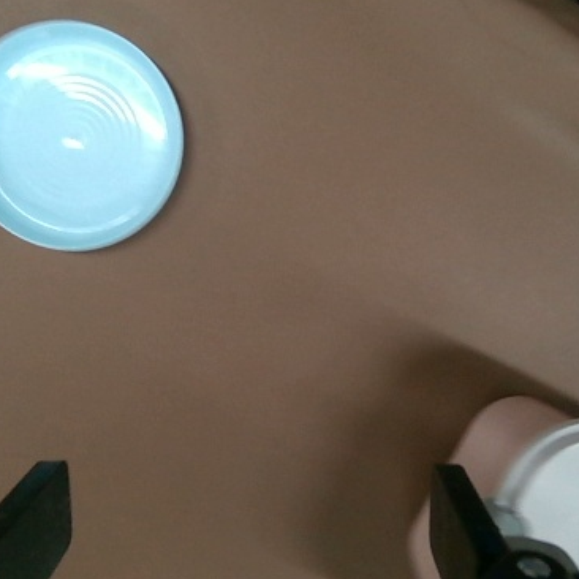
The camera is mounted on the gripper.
how far to strafe and how far to raise or lower to aim at the light blue plate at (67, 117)
=> left: 6.9 in, then up: 6.1 in
In the direction the gripper is pointing, how far off is the light blue plate?
=> about 14.2 in
